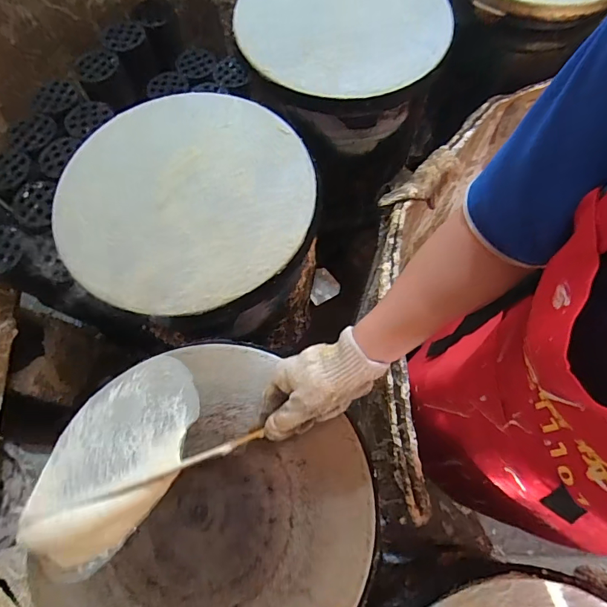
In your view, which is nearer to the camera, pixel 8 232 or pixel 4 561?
pixel 4 561

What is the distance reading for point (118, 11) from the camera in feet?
3.772

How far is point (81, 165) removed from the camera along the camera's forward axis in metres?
0.653

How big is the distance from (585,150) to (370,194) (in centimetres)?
76.5

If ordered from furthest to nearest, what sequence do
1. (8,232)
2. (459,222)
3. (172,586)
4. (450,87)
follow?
(450,87) → (8,232) → (172,586) → (459,222)

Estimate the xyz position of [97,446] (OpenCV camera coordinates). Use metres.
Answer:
(-0.245, 0.171, 0.497)

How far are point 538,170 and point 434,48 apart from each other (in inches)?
22.20

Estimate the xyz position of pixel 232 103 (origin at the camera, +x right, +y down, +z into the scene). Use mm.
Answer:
(-116, -328, 693)

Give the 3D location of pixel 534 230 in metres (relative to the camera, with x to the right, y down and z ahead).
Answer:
(0.184, -0.058, 0.326)

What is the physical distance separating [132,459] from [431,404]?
39.0 centimetres

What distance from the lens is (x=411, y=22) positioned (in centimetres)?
73.8

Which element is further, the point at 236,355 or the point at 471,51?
the point at 471,51

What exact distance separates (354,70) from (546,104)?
501mm

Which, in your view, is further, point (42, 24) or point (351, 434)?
point (42, 24)

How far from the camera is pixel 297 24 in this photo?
745mm

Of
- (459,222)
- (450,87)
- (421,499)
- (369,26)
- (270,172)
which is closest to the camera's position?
(459,222)

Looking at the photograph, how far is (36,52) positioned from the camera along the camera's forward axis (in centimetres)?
122.4

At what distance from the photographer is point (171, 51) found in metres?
1.052

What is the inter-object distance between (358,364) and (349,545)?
0.219 m

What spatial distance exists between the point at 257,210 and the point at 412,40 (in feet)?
1.408

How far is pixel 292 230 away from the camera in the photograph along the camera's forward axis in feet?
1.952

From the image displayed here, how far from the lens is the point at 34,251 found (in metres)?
0.789

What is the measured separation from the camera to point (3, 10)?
1106 mm
